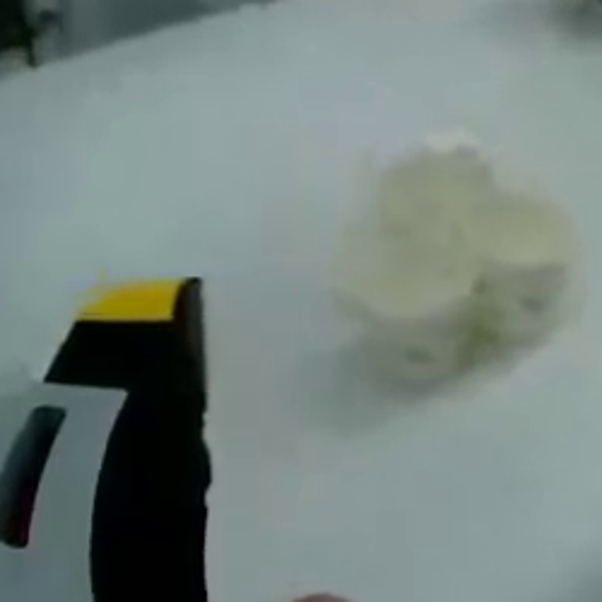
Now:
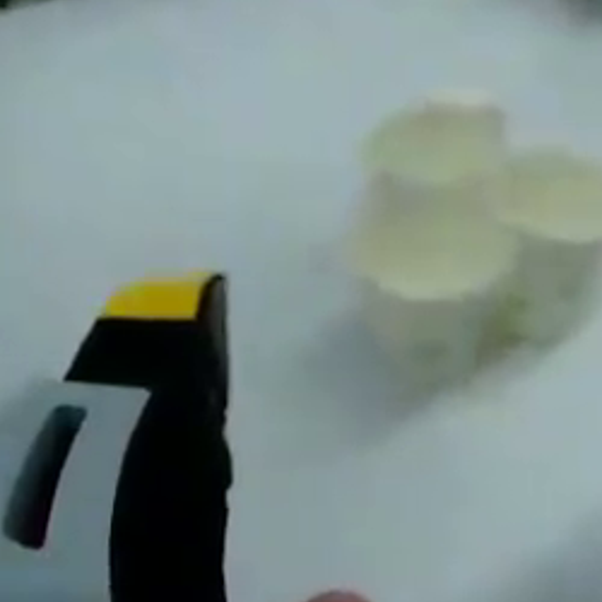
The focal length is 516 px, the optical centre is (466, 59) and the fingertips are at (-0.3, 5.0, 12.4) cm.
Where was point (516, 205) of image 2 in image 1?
[480, 236]
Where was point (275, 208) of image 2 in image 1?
[286, 236]
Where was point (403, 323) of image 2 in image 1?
[386, 334]
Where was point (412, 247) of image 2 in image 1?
[391, 270]
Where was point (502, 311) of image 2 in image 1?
[477, 322]
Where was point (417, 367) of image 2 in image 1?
[406, 370]
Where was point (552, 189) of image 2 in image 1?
[516, 221]
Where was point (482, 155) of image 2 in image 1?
[453, 192]
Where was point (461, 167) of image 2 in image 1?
[433, 203]
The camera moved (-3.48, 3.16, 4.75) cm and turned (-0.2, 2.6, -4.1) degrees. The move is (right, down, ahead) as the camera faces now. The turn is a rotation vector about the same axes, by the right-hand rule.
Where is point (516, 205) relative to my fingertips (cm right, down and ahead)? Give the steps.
In image 1: (480, 236)
Lens distortion: small
Without the rotation = (480, 236) rotated by (0.2, -2.6, 4.1) degrees = (444, 234)
Parallax in x = 444 - 516 = -72 px
Pixels from centre = 444 - 466 = -22 px
Depth = (focal length * move right - pixels from centre * move ahead) / parallax = (516 * (-3.48) - (-22) * 4.75) / (-72) = (-1795.68 - (-104.5)) / (-72) = -1691.18 / (-72) = 23.5 cm
Right of the camera ~ 2.4 cm
Down from the camera ~ 6.9 cm
From the fingertips = (right, down, depth) - fingertips = (2.4, 6.9, 23.5) - (-0.3, 5.0, 12.4) = (2.7, 1.9, 11.1) cm
Between the fingers? no
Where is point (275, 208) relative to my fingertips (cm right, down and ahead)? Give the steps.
In image 1: (286, 236)
Lens distortion: too large to triangulate
Estimated depth ~ 32.9 cm
Right of the camera ~ -13.2 cm
Down from the camera ~ 10.3 cm
From the fingertips = (right, down, depth) - fingertips = (-13.2, 10.3, 32.9) - (-0.3, 5.0, 12.4) = (-12.9, 5.3, 20.5) cm
Between the fingers? no
